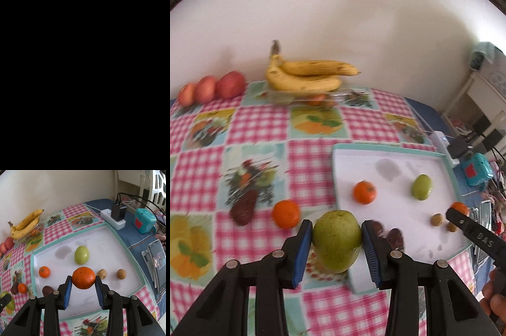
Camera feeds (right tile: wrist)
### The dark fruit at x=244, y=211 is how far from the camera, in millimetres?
Approximately 173mm.

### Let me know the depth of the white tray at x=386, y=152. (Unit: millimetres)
Approximately 295mm.

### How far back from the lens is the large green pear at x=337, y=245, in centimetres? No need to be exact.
Approximately 10cm.

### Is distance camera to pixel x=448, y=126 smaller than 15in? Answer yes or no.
No.

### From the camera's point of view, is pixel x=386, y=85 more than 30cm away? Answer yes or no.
Yes.

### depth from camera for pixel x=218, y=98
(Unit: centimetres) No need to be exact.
Approximately 31cm.

